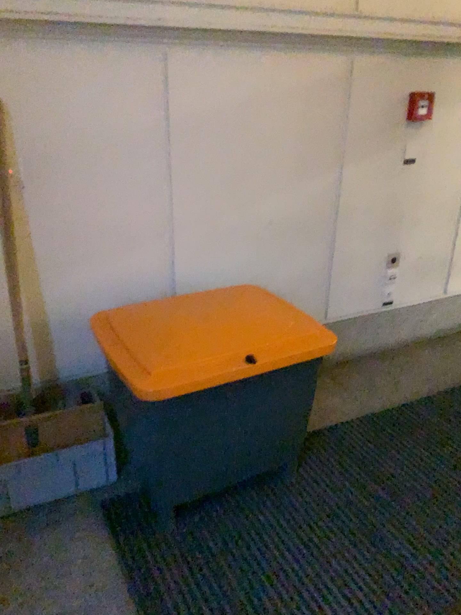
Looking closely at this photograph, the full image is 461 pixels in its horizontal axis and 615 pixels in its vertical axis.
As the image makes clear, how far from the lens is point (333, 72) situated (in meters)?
2.34

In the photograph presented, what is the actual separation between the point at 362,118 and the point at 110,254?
1397 mm

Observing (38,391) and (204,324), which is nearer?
(204,324)

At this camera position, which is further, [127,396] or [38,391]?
[38,391]

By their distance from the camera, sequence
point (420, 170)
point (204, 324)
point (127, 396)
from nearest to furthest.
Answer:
1. point (127, 396)
2. point (204, 324)
3. point (420, 170)

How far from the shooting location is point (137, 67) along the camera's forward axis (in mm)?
1941

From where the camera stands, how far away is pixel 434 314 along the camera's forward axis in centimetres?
326

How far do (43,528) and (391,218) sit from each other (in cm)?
226

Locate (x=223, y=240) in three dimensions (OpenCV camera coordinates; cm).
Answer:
(-3, -28, 240)

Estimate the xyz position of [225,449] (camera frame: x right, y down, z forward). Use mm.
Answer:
(-14, 535, 1839)

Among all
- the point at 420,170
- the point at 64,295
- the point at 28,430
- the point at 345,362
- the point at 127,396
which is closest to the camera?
the point at 127,396

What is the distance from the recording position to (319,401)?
8.78 ft

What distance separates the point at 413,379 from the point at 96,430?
5.80ft

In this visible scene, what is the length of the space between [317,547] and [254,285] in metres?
1.21

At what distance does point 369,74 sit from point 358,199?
0.60 m

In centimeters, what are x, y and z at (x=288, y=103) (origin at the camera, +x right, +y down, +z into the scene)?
(26, -89, 230)

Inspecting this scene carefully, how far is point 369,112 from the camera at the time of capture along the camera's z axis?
8.25 feet

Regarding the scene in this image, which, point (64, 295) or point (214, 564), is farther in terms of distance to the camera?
point (64, 295)

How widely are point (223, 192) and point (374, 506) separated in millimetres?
1472

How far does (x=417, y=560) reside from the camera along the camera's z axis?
180 centimetres

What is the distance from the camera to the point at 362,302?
2973mm

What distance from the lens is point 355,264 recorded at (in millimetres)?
2846

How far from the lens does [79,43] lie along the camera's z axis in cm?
183
